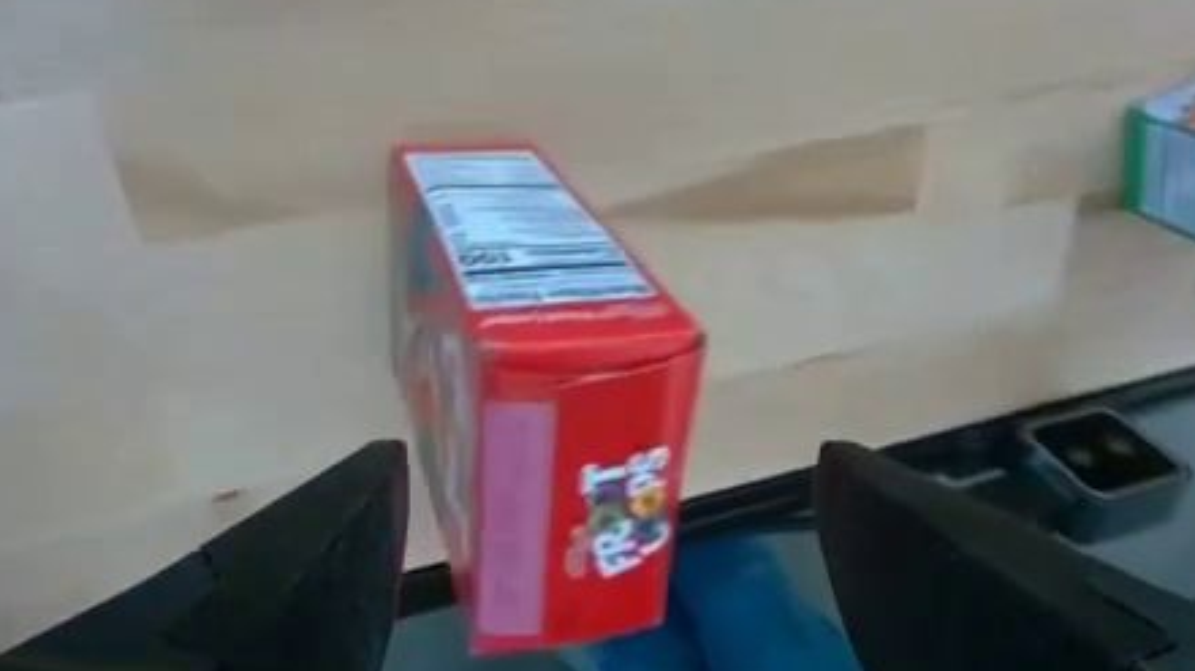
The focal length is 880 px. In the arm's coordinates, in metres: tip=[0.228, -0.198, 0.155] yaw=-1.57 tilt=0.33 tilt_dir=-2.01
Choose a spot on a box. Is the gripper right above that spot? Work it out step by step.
Box: at (547, 340)
Going straight down, the gripper lands at: (494, 275)
Error right in the image ≈ 0.004 m
Error up in the image ≈ -0.005 m
Image right, in the arm's axes = (cos(yaw), sin(yaw)) = (cos(-1.57), sin(-1.57)) = (0.001, -1.000)
Image up, in the arm's axes = (-sin(yaw), cos(yaw)) = (1.000, 0.001)
Move = error right × image right + error up × image up = 0.004 × (0.001, -1.000) + (-0.005) × (1.000, 0.001) = (-0.005, -0.004) m
Target = tip + move = (0.228, -0.198) + (-0.005, -0.004) = (0.223, -0.202) m
Distance to move = √((-0.005)² + (-0.004)²) = 0.006 m
Lined up (within 0.02 m)? 0.006 < 0.02, so yes
